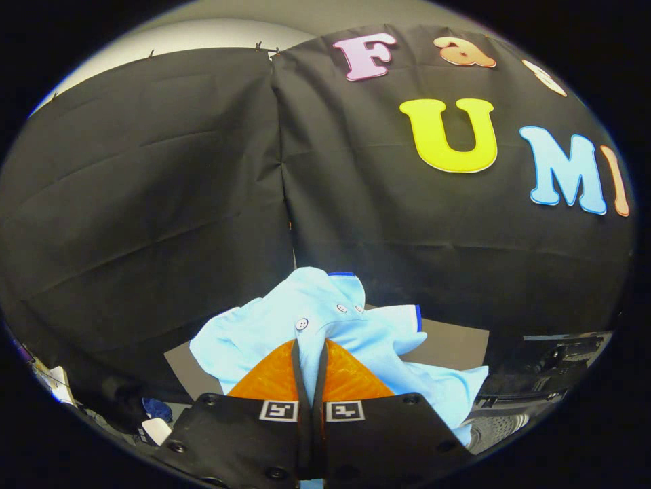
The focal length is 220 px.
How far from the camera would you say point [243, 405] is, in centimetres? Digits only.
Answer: 5.6
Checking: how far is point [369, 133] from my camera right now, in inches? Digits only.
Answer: 26.5
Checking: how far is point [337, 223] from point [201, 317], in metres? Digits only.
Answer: 0.642
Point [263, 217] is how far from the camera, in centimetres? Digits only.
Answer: 77.4
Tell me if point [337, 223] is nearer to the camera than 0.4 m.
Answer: no
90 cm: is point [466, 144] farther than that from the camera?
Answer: no
